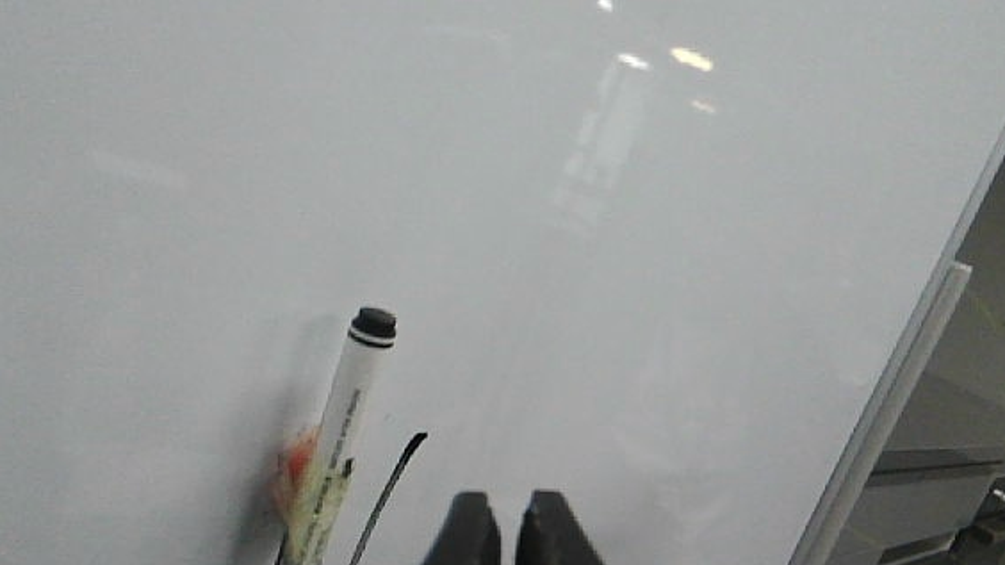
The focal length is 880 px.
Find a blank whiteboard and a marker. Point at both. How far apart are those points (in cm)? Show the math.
Blank whiteboard: pixel (647, 166), depth ≈ 37.3 cm
Marker: pixel (310, 514), depth ≈ 30.4 cm
Gap across the image ≈ 18.2 cm
Depth gap = 37.3 - 30.4 = 6.9 cm
Distance = √(gap across the image² + depth gap²) = √(18.2² + 6.9²) = 19.5 cm
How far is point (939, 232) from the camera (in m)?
0.634
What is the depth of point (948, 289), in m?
0.650
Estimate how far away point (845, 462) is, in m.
0.703
